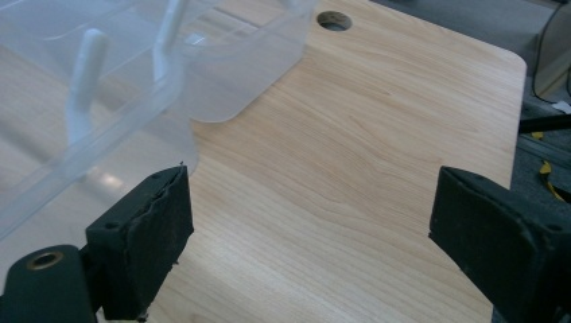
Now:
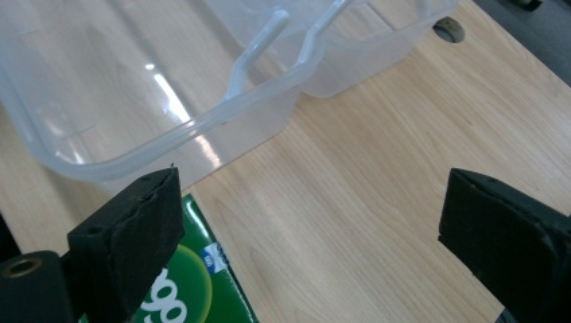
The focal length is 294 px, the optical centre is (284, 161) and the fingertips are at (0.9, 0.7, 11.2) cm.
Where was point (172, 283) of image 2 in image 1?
out of view
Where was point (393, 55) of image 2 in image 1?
[286, 57]
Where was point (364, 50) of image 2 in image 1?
[237, 54]
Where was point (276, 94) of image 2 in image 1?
[150, 119]
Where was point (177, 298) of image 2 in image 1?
out of view
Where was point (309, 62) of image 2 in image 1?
[168, 77]
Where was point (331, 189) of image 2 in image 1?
[268, 210]
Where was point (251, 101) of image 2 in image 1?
[118, 133]
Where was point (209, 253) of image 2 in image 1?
out of view
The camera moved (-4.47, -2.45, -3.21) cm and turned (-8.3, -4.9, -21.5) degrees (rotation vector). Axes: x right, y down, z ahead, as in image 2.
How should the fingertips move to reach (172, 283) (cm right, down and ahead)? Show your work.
Same point in image 1: out of view, so can't triangulate
Estimated depth ≈ 15.3 cm
Right of the camera = (x - centre x) · depth / focal length = (172 - 284) · 15.3 / 294 = -5.8 cm
Down from the camera = (y - centre y) · depth / focal length = (283 - 161) · 15.3 / 294 = 6.3 cm
Offset = (right, down, depth) - fingertips = (-5.8, 6.3, 15.3) - (0.9, 0.7, 11.2) = (-6.7, 5.6, 4.1) cm
Would closing now pinch that exact spot? no
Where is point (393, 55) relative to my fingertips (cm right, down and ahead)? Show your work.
Same point in image 1: (286, 57)
Lens distortion: small
Corrected for the turn = (286, 57) rotated by (8.3, 4.9, 21.5) degrees = (361, 19)
Parallax in y = 19 - 55 = -36 px
Pixels from centre = 19 - 161 = -142 px
Depth = (focal length · move down - pixels from centre · move ahead) / parallax = (294 · (-2.45) - (-142) · (-3.21)) / (-36) = (-720.3 - 455.82) / (-36) = -1176.12 / (-36) = 32.7 cm
Right of the camera = (x - centre x) · depth / focal length = (393 - 284) · 32.7 / 294 = 12.1 cm
Down from the camera = (y - centre y) · depth / focal length = (55 - 161) · 32.7 / 294 = -11.8 cm
Offset = (right, down, depth) - fingertips = (12.1, -11.8, 32.7) - (0.9, 0.7, 11.2) = (11.2, -12.5, 21.5) cm
Would closing now pinch that exact spot? no
